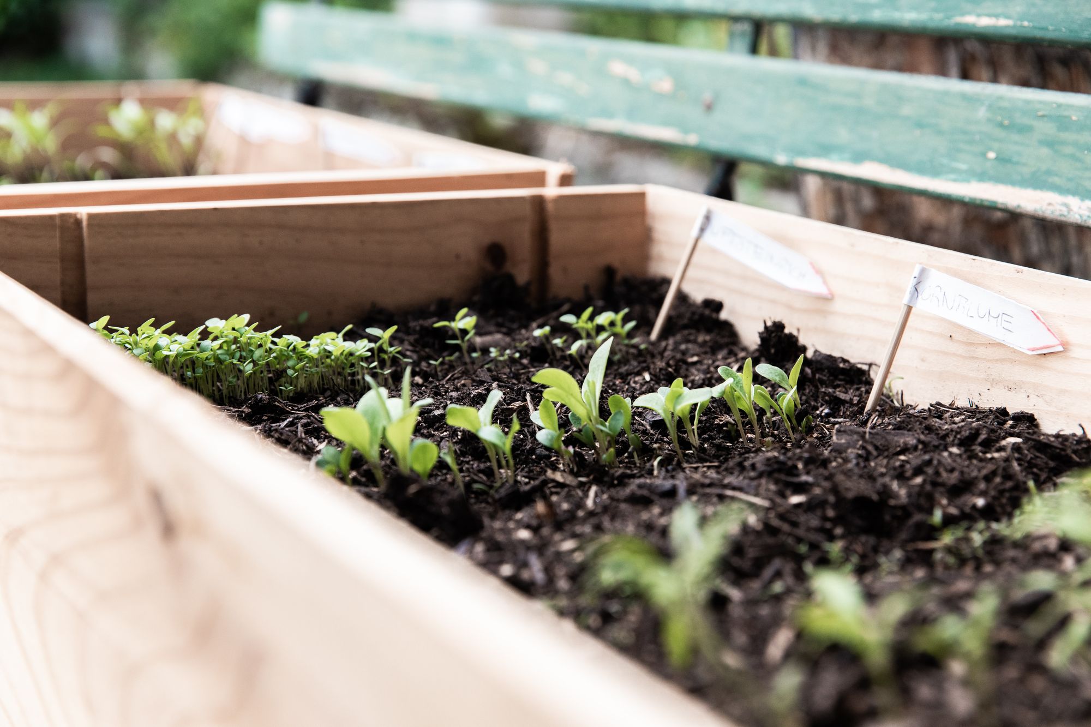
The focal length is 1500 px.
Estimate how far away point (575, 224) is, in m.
0.849
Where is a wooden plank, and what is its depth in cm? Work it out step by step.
Position in the image: (301, 256)
Endpoints: (88, 272), (540, 239)
Size in pixels = √((540 - 88)² + (272 - 239)²) = 453 px
True size ≈ 23.9 cm
Depth = focal length · true size / size in pixels = 1500 · 23.9 / 453 = 79.1 cm
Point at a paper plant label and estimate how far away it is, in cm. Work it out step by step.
Position in the image: (981, 311)
Endpoints: (910, 281), (1063, 347)
Size in pixels = √((1063 - 910)² + (347 - 281)²) = 167 px
True size ≈ 7.6 cm
Depth = focal length · true size / size in pixels = 1500 · 7.6 / 167 = 68.3 cm
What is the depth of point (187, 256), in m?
0.763
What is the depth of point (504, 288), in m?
0.834
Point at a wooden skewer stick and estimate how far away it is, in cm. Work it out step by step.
Position in the image: (681, 272)
Endpoints: (652, 340), (708, 208)
Size in pixels = √((708 - 652)² + (340 - 208)²) = 143 px
True size ≈ 7.6 cm
Depth = focal length · true size / size in pixels = 1500 · 7.6 / 143 = 79.7 cm
